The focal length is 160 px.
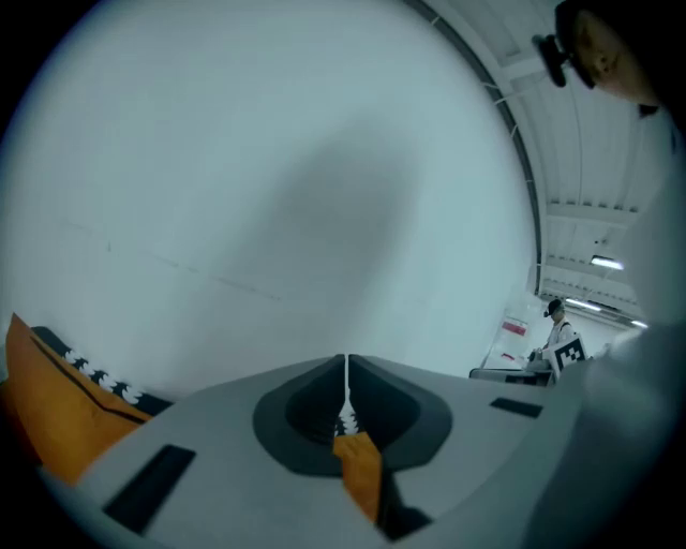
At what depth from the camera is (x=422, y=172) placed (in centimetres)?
35.5

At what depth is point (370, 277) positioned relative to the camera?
338 millimetres

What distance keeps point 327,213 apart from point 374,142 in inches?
7.90

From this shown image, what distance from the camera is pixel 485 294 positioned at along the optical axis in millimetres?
666

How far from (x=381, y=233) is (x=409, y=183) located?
0.154 metres

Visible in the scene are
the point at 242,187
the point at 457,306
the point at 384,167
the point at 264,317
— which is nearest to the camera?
the point at 242,187

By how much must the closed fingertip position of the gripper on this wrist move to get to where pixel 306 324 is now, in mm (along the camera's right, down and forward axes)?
(-81, 40, 186)

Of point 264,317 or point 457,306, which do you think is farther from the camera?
point 457,306

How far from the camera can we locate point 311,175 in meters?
0.251

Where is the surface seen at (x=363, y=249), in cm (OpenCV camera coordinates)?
(3.9, -5.3, 32.0)

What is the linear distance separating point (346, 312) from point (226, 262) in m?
0.240

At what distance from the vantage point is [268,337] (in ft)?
0.881

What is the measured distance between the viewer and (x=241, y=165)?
0.202 metres

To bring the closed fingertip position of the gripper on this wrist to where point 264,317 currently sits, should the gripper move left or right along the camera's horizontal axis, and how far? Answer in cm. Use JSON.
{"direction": "left", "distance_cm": 14.9}

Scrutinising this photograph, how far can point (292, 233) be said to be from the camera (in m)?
0.258

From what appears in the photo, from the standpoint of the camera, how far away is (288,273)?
26.7 centimetres

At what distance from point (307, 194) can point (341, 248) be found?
0.373 ft

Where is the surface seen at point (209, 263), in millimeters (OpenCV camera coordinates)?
(-212, -19, 210)

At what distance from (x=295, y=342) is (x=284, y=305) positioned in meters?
0.081

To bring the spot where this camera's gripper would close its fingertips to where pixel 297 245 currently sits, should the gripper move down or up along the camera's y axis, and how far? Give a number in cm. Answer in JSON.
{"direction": "up", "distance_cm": 10.5}

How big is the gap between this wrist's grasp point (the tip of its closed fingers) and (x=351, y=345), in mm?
262

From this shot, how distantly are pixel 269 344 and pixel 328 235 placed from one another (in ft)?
0.756

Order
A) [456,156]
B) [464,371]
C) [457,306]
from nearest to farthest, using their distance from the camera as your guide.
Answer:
[456,156] < [457,306] < [464,371]

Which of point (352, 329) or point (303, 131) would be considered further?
point (352, 329)

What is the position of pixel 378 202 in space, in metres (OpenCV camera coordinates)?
(0.072, -0.153, 0.316)

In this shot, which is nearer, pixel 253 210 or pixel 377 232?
pixel 253 210

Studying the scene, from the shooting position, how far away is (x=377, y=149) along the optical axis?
0.957 ft
